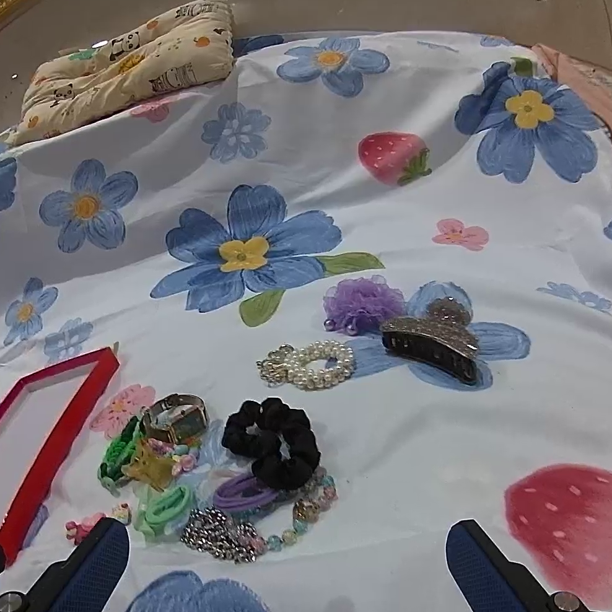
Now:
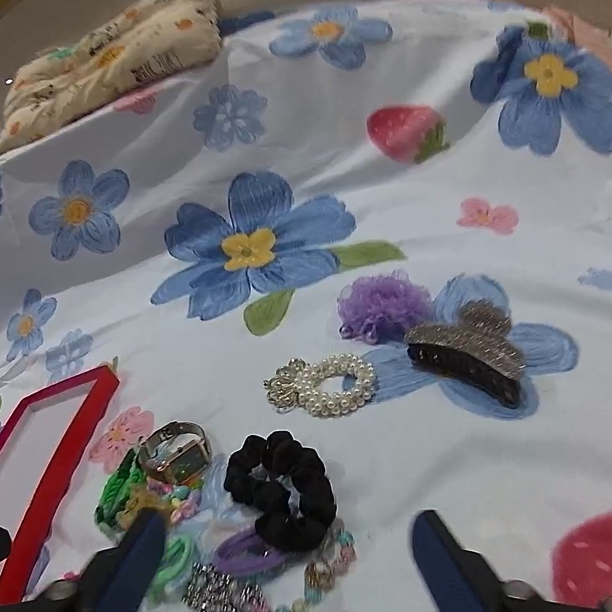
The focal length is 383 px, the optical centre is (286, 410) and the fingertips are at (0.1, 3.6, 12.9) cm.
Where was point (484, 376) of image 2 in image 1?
[446, 359]
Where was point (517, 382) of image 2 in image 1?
[473, 362]
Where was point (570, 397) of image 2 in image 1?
[521, 377]
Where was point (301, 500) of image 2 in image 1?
[291, 450]
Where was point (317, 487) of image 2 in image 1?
[304, 438]
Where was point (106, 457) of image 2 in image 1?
[107, 426]
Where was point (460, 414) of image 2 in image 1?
[425, 388]
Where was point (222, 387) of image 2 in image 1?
[218, 366]
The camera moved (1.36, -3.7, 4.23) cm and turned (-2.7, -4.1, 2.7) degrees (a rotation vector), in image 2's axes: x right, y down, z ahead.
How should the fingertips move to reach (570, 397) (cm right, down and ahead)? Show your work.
Match in image 1: (521, 377)
Lens distortion: too large to triangulate
Depth by eye ≈ 19.8 cm
Right of the camera ≈ 18.4 cm
Down from the camera ≈ -0.8 cm
From the fingertips = (right, down, depth) - fingertips = (18.4, -0.8, 19.8) - (0.1, 3.6, 12.9) = (18.3, -4.4, 6.9) cm
Between the fingers? no
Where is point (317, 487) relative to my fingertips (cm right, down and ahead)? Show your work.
Match in image 1: (304, 438)
Lens distortion: small
Without the rotation = (304, 438) rotated by (2.7, 4.1, -2.7) degrees = (332, 418)
Parallax in y = 418 - 487 = -69 px
Pixels from centre = 418 - 410 = 8 px
Depth = (focal length · move down - pixels from centre · move ahead) / parallax = (383 · (-3.7) - 8 · 4.23) / (-69) = (-1417.1 - 33.84) / (-69) = -1450.94 / (-69) = 21.0 cm
Right of the camera = (x - centre x) · depth / focal length = (317 - 286) · 21.0 / 383 = 1.7 cm
Down from the camera = (y - centre y) · depth / focal length = (487 - 410) · 21.0 / 383 = 4.2 cm
From the fingertips = (right, down, depth) - fingertips = (1.7, 4.2, 21.0) - (0.1, 3.6, 12.9) = (1.6, 0.6, 8.1) cm
Between the fingers? no
